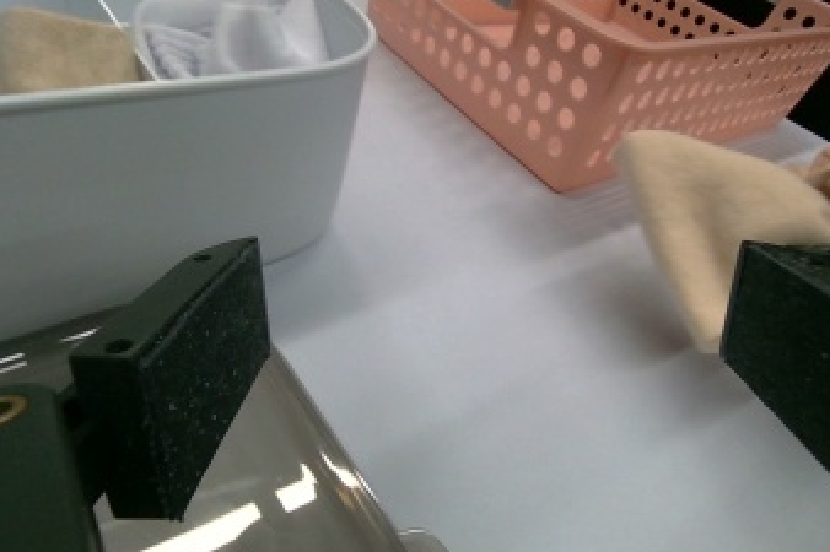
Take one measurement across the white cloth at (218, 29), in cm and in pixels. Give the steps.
True size ≈ 5.8 cm
Edges: (137, 39), (318, 17)
Size in the image = √((318 - 137)² + (39 - 17)²) = 182 px
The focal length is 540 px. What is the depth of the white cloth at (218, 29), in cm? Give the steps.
Distance = focal length · true size / size in the image = 540 · 5.8 / 182 = 17.2 cm
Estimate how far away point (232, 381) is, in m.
0.08
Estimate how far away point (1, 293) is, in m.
0.13
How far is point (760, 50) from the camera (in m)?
0.28
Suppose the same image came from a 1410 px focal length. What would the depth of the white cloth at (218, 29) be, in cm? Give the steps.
Distance = focal length · true size / size in the image = 1410 · 5.8 / 182 = 44.9 cm
